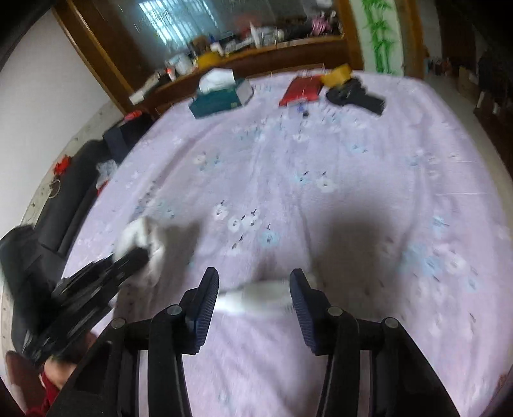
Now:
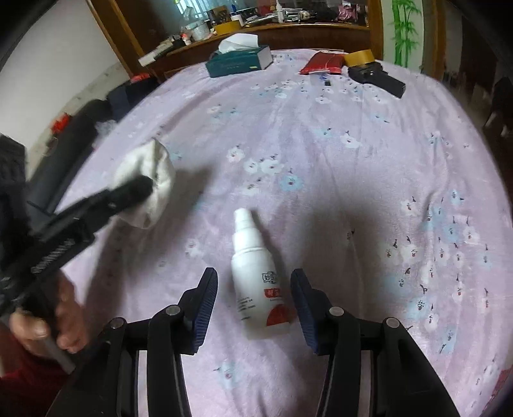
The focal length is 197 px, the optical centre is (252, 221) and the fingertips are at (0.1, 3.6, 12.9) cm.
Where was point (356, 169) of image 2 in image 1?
[330, 217]
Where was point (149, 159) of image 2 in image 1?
[142, 234]
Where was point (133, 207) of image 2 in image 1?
[137, 272]
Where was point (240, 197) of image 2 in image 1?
[226, 257]
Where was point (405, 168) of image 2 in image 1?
[382, 205]
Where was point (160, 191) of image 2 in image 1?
[156, 256]
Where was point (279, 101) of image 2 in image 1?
[258, 146]
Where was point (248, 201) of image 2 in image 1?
[232, 261]
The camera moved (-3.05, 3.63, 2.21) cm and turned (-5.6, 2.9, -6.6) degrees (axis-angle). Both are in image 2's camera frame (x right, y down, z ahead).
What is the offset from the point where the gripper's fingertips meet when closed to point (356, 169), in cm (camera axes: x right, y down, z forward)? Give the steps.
Match in image 1: (330, 217)
Lens distortion: too large to triangulate
Depth ≈ 16.6 cm
Right of the camera ≈ 9.9 cm
Down from the camera ≈ -4.9 cm
Offset = (right, down, depth) - fingertips = (9.9, -4.9, 16.6) - (0.1, 3.6, 12.9) = (9.8, -8.5, 3.7) cm
Between the fingers? no
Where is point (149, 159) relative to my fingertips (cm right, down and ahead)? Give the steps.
Match in image 1: (142, 234)
Lens distortion: too large to triangulate
Depth ≈ 13.0 cm
Right of the camera ≈ -7.9 cm
Down from the camera ≈ -4.7 cm
Offset = (right, down, depth) - fingertips = (-7.9, -4.7, 13.0) - (0.1, 3.6, 12.9) = (-8.0, -8.3, 0.1) cm
Between the fingers? no
